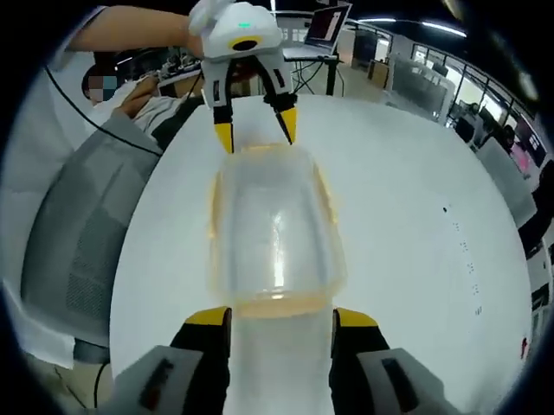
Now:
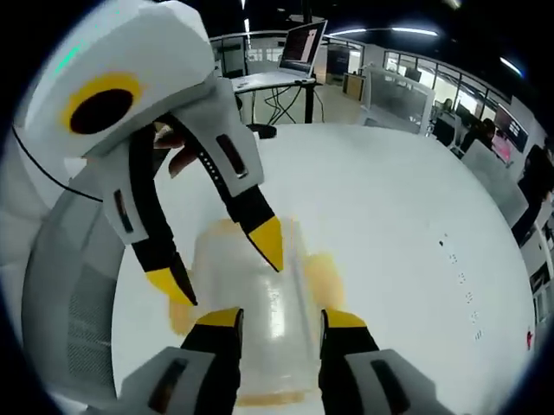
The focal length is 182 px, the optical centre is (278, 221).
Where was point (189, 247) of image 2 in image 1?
[214, 182]
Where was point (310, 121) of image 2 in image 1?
[331, 95]
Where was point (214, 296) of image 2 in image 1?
[233, 222]
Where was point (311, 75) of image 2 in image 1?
[333, 53]
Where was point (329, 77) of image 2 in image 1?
[355, 62]
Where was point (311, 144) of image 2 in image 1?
[332, 113]
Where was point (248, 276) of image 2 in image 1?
[268, 205]
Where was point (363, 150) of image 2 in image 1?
[381, 124]
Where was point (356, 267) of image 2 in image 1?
[366, 210]
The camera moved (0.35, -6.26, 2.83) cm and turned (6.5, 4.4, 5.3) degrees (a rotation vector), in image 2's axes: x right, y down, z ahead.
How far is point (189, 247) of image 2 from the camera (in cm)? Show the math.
Match in image 1: (214, 182)
Lens distortion: too large to triangulate
Depth by eye ≈ 25.7 cm
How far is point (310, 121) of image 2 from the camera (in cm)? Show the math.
Match in image 1: (331, 95)
Lens distortion: too large to triangulate
Depth by eye ≈ 75.0 cm
